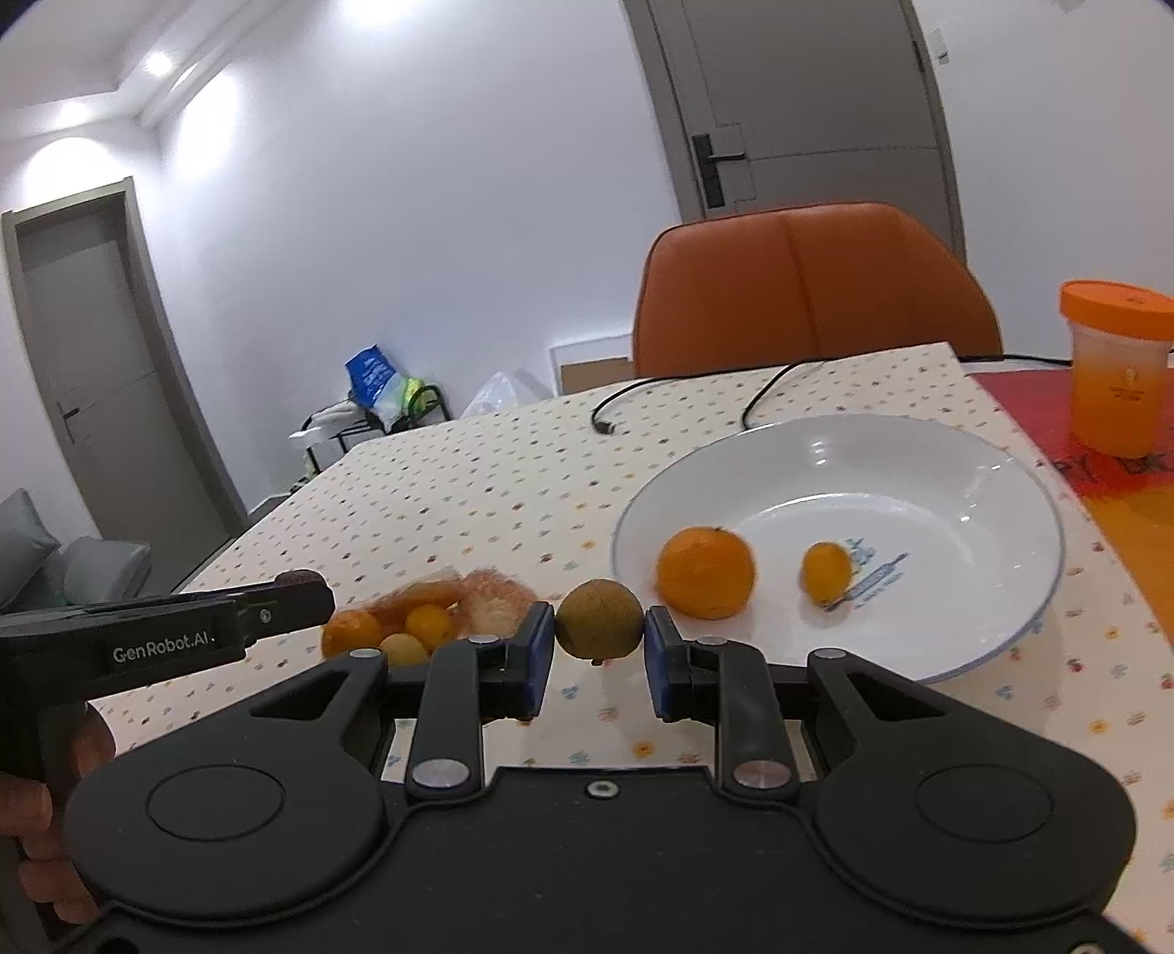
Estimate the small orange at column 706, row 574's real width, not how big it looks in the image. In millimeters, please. 41 mm
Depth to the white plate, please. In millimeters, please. 228 mm
